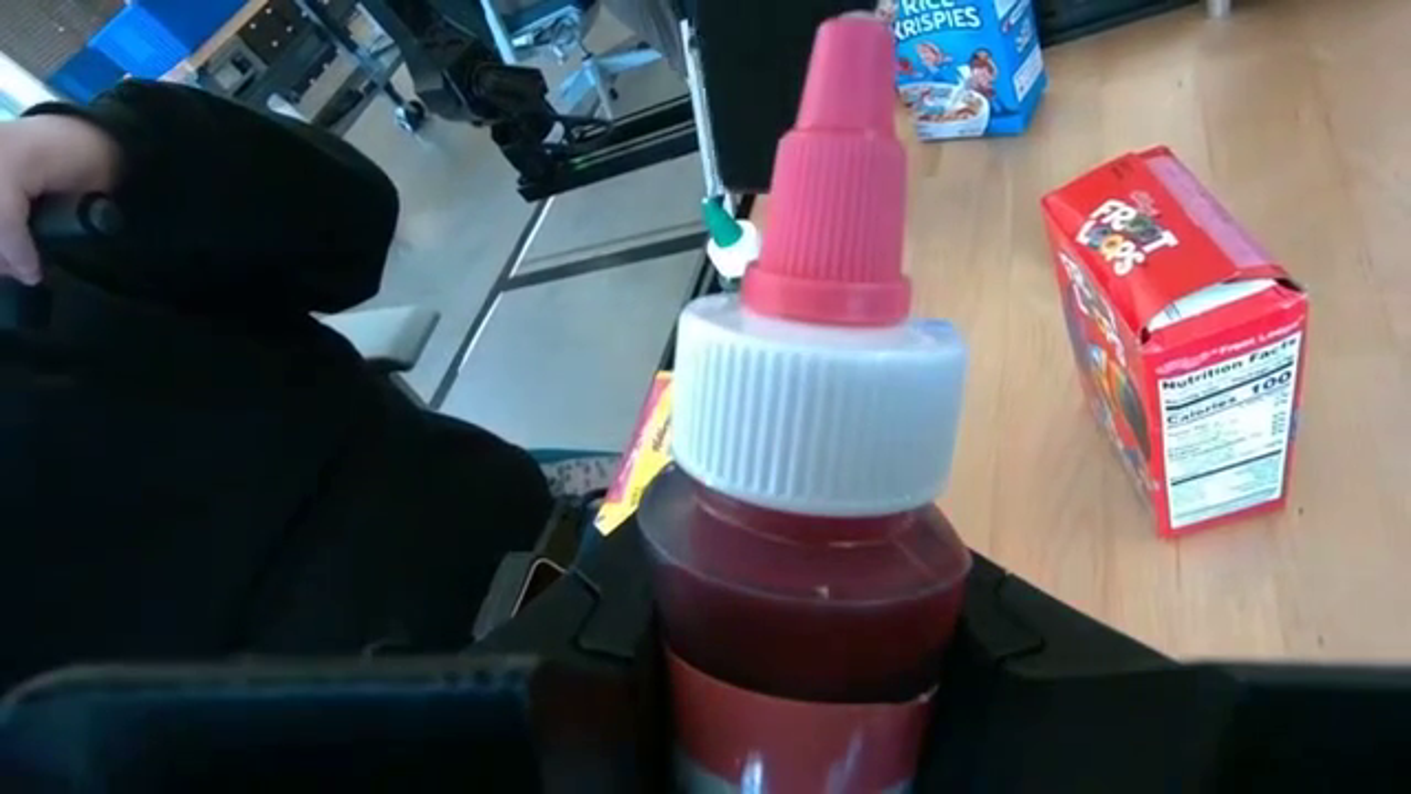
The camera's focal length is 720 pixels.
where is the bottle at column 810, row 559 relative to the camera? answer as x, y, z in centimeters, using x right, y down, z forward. 0.9, 1.4, 5.8
